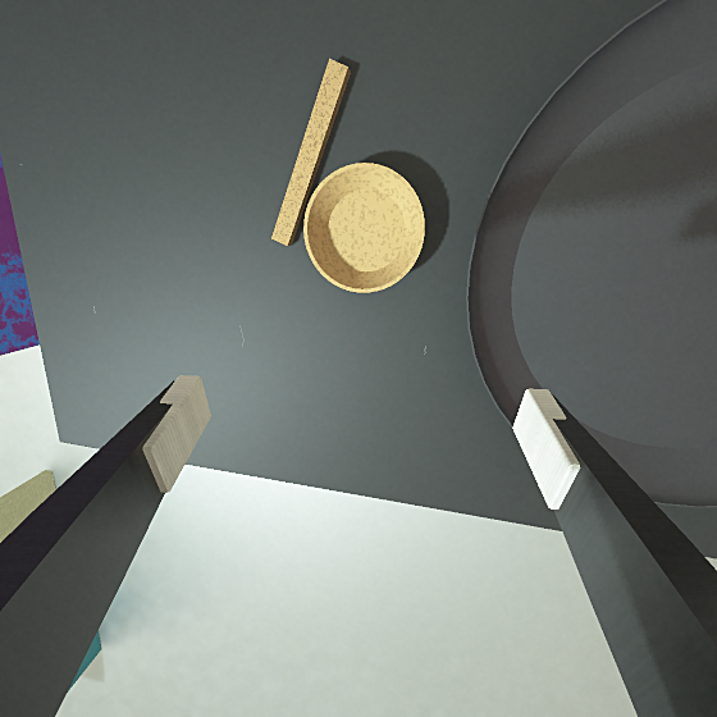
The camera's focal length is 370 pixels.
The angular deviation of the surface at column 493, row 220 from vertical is 52 deg.
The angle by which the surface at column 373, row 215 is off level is 0 deg.
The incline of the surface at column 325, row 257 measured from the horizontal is 55 deg.
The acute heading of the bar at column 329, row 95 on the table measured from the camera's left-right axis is 67 deg.
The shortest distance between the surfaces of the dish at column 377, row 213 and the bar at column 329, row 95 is 12 millimeters.
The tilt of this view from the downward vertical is 20 deg.
